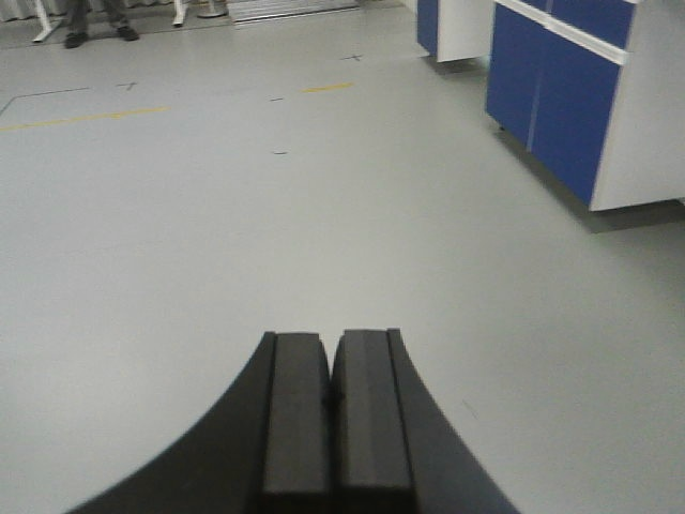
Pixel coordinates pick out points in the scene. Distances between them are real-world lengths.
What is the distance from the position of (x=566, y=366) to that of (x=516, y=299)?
0.234 metres

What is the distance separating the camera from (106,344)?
1.376m

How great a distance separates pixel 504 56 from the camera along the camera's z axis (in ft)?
6.406

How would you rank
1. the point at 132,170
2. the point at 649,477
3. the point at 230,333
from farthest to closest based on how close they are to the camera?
1. the point at 132,170
2. the point at 230,333
3. the point at 649,477

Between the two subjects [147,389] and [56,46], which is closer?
[147,389]

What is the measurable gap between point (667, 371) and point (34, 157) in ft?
8.033

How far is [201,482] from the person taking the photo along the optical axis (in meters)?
0.079

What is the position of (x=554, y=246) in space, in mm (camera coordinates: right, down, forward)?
(653, 41, 1546)

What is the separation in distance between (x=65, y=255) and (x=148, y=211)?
1.014 feet

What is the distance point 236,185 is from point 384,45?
5.816 ft

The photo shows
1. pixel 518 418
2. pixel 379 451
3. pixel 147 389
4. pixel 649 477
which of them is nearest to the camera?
pixel 379 451

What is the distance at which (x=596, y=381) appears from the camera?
1.157m

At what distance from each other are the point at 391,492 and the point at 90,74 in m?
3.673

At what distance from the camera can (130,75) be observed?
3.203 meters

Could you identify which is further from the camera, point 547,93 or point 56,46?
point 56,46

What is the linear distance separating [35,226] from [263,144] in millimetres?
929

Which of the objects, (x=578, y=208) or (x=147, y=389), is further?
(x=578, y=208)

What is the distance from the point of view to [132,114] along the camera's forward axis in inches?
106.19

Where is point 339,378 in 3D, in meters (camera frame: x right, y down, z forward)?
(0.002, 0.032, 0.114)

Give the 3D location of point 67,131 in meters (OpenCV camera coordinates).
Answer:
(-1.268, -0.491, 2.573)

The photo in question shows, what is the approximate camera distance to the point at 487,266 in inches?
59.22

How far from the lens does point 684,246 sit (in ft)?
4.889

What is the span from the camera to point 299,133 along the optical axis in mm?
2354
